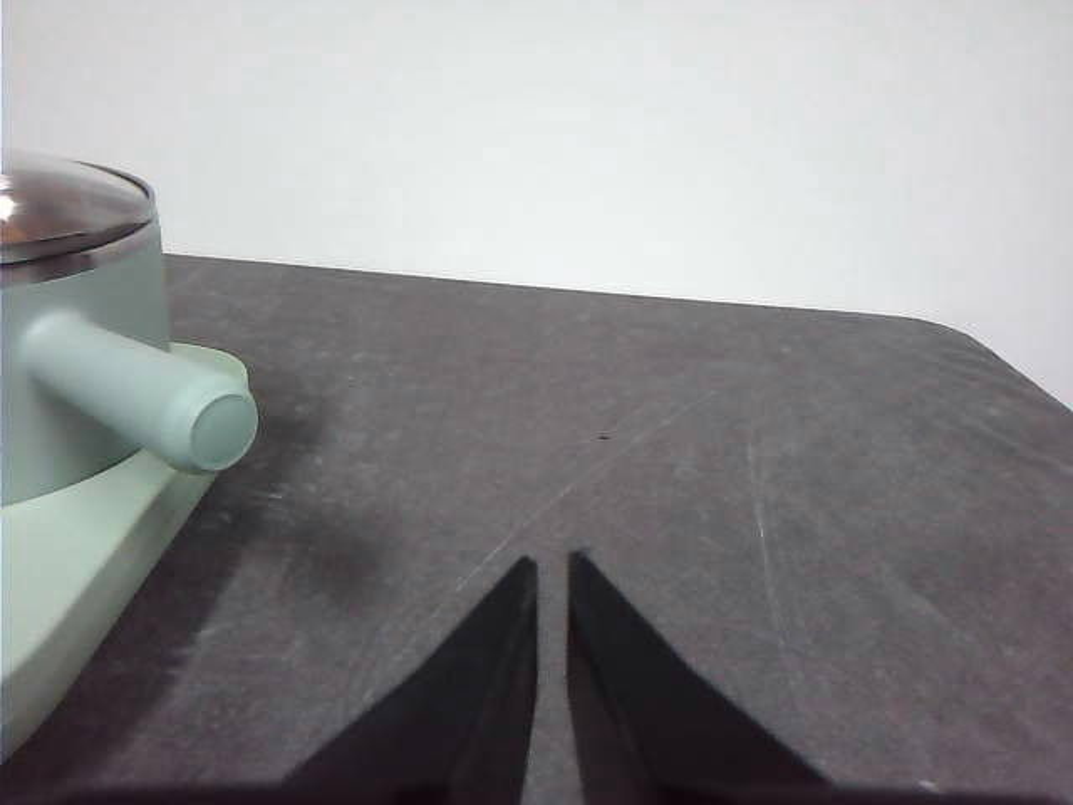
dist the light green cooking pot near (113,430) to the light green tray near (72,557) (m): 0.049
